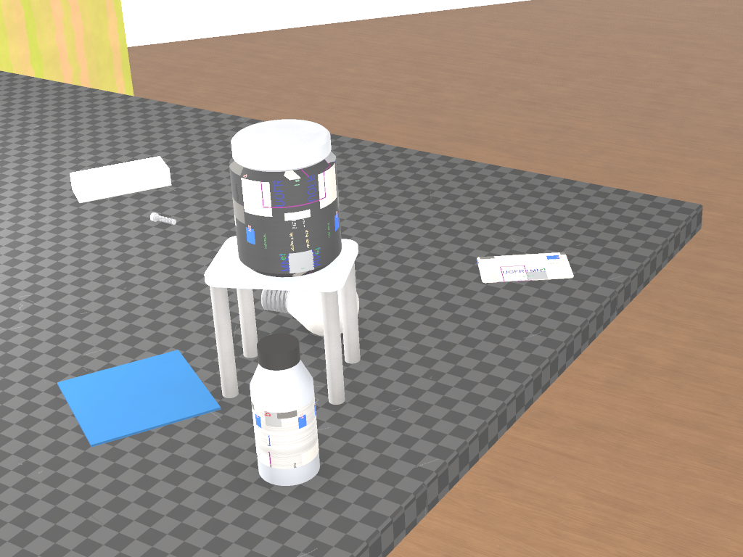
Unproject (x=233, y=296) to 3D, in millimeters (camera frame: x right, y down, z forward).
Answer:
(-129, 17, 1222)

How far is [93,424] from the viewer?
103.5cm

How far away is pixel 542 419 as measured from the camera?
2301 mm

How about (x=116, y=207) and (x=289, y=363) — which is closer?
(x=289, y=363)

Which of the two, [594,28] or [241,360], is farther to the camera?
[594,28]

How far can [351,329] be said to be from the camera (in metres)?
1.089

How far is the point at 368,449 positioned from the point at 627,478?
1235mm

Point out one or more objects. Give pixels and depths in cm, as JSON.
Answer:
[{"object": "block", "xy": [120, 179], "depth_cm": 144.4}, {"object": "jar", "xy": [285, 197], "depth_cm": 97.3}]

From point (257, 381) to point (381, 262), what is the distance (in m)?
0.367

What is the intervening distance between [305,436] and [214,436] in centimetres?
10.6

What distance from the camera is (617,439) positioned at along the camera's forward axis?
2236mm

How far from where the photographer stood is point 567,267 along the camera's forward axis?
1.242 metres

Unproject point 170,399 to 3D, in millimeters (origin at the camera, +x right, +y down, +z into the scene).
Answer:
(-163, 98, 1062)

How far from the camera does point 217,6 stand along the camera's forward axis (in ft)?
14.622

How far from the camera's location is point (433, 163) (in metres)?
1.492

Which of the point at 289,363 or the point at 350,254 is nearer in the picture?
the point at 289,363

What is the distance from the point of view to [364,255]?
50.69 inches

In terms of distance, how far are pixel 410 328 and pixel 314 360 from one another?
3.79 inches
